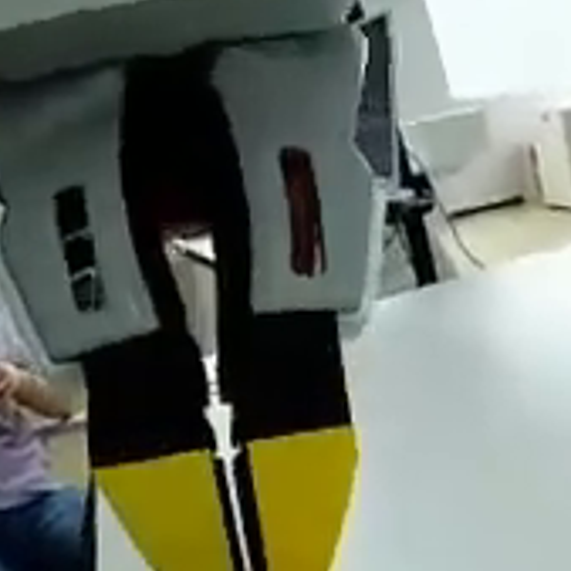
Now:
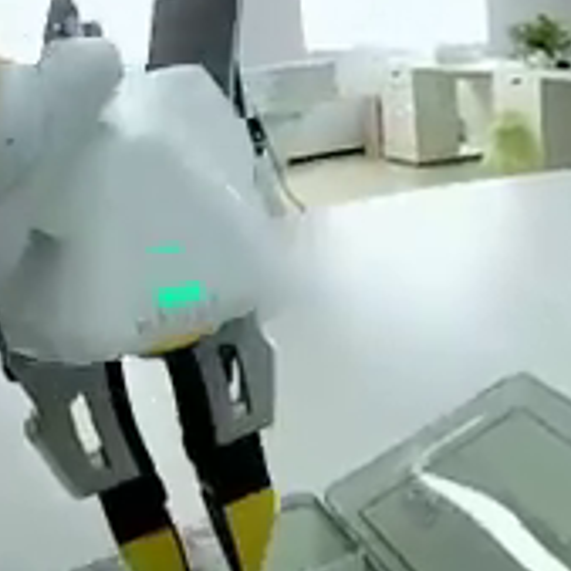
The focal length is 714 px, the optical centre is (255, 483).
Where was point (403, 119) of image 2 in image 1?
[558, 164]
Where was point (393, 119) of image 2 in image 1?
[548, 165]
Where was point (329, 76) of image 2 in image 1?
[480, 125]
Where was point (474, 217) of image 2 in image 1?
out of view
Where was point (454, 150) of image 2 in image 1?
out of view
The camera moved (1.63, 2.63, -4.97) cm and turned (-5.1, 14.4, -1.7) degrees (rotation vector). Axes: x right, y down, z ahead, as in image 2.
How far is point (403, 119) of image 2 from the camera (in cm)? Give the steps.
Same point in image 1: (558, 164)
Lens distortion: too large to triangulate
Depth by eye ~ 399.8 cm
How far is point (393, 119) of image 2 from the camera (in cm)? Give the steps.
Same point in image 1: (548, 165)
Lens distortion: too large to triangulate
Depth by eye ~ 409.5 cm
